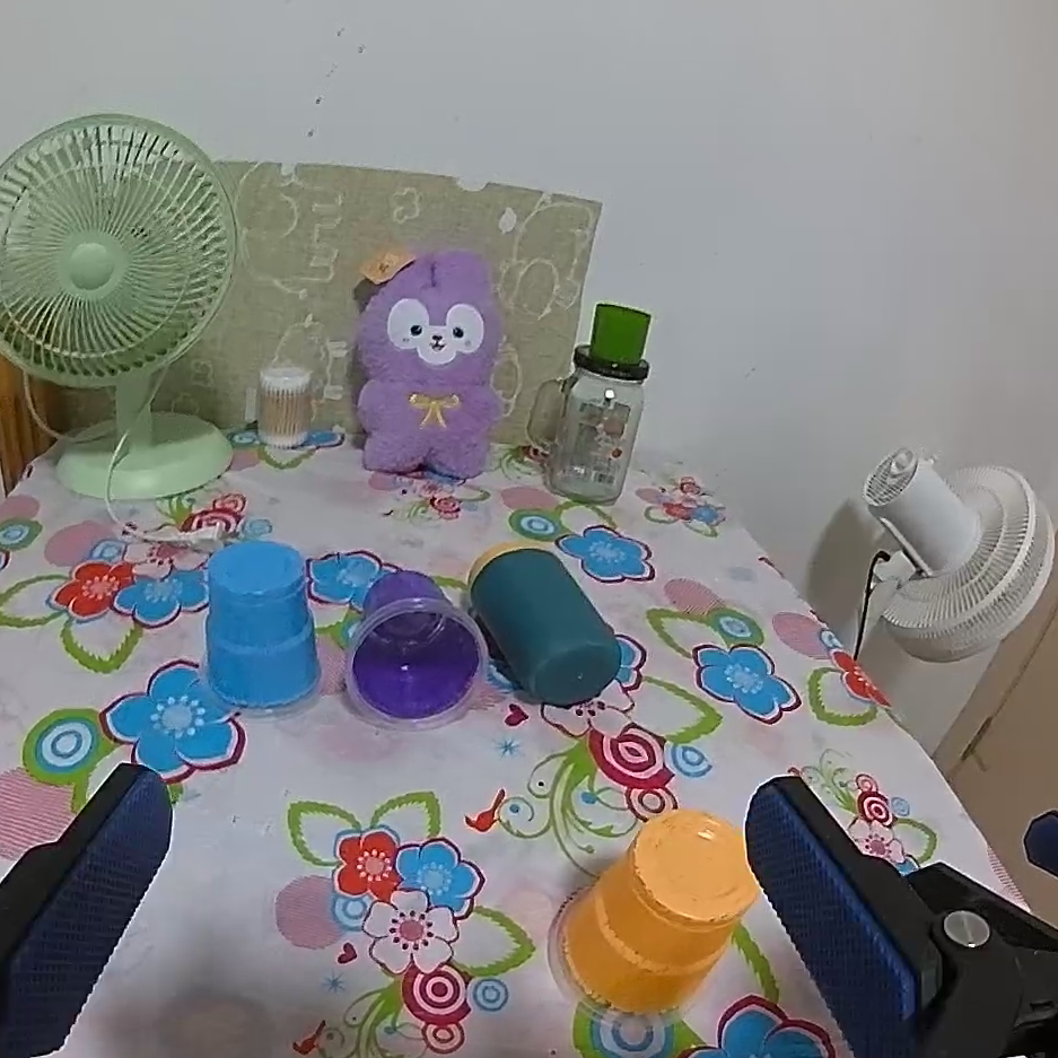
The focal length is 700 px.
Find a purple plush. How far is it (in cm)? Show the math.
Position in the image: (431, 331)
Edges: (363, 364), (493, 364)
Size in pixels = 493 - 363 = 130 px
True size: about 12.6 cm
Distance = focal length * true size / size in pixels = 700 * 12.6 / 130 = 67.8 cm
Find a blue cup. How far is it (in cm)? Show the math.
Position in the image: (262, 627)
Edges: (259, 541), (264, 708)
Size in pixels = sqrt((264 - 259)^2 + (708 - 541)^2) = 167 px
True size: about 9.2 cm
Distance = focal length * true size / size in pixels = 700 * 9.2 / 167 = 38.6 cm
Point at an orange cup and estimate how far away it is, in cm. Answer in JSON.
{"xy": [645, 937], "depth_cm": 22.5}
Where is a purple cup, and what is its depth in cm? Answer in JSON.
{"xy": [419, 647], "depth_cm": 42.5}
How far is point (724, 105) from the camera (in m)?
0.59
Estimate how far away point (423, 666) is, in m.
0.42
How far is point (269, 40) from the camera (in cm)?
50.9
